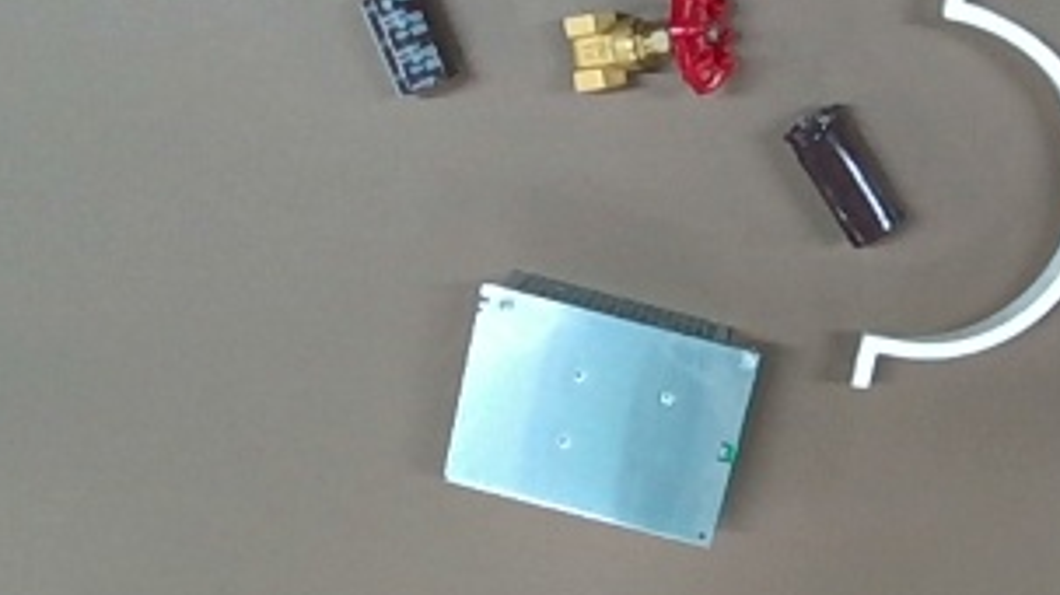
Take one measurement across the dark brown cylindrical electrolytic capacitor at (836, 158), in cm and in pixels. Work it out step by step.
Actual size ≈ 6.5 cm
Edges: (810, 112), (881, 237)
Size in pixels = √((881 - 810)² + (237 - 112)²) = 144 px
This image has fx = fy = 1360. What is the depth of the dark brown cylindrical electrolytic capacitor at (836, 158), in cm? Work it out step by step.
Distance from the camera = focal length × actual size / size in pixels = 1360 × 6.5 / 144 = 61.4 cm
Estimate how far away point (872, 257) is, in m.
0.64
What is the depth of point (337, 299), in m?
0.66
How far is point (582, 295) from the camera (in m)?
0.65
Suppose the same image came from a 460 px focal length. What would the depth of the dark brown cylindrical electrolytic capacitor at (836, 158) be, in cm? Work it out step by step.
Distance from the camera = focal length × actual size / size in pixels = 460 × 6.5 / 144 = 20.8 cm
